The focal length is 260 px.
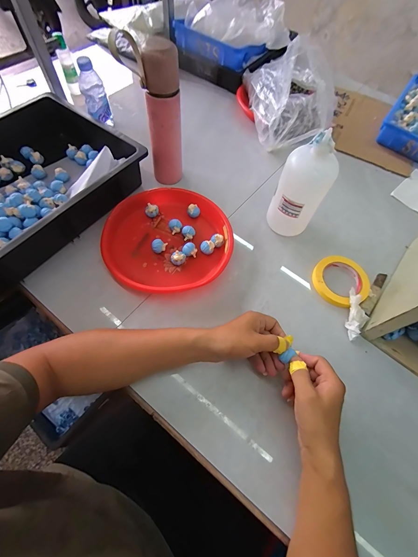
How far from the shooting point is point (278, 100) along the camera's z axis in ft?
2.085

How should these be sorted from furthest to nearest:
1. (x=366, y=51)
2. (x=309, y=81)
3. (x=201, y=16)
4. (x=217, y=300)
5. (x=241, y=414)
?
(x=366, y=51), (x=201, y=16), (x=309, y=81), (x=217, y=300), (x=241, y=414)

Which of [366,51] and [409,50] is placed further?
[366,51]

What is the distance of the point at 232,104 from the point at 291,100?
0.660 ft

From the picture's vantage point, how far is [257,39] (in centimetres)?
78.0

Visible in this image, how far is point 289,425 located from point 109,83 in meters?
1.223

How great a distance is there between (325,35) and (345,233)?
1.816 meters

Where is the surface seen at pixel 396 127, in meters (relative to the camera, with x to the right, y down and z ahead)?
(0.494, -0.399, 0.691)

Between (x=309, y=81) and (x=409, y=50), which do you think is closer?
(x=309, y=81)

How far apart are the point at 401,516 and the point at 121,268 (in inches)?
22.74

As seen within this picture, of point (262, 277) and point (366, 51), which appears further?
point (366, 51)

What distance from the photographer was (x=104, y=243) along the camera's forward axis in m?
0.517

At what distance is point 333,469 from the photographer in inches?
12.41

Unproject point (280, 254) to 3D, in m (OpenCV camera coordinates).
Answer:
(0.153, -0.052, 0.558)

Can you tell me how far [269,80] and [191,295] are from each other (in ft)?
2.094

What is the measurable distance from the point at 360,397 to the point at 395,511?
147 mm

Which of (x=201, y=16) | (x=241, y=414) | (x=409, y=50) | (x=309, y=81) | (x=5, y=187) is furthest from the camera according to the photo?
(x=409, y=50)

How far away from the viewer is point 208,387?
422 millimetres

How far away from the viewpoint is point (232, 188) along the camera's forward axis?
0.644 m

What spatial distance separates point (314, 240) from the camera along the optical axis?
570mm

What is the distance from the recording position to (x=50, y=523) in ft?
0.979

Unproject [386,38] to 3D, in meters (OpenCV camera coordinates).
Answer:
(1.014, -1.374, 1.501)

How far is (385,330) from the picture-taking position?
432 millimetres
